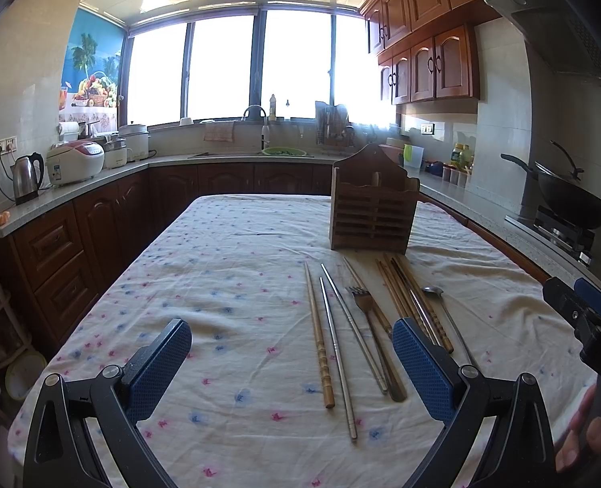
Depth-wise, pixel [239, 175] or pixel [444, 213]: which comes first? pixel [444, 213]
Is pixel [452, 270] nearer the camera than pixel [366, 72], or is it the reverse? pixel [452, 270]
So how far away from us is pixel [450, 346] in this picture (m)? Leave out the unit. 0.21
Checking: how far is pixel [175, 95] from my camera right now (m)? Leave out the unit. 1.75
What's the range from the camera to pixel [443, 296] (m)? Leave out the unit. 0.31
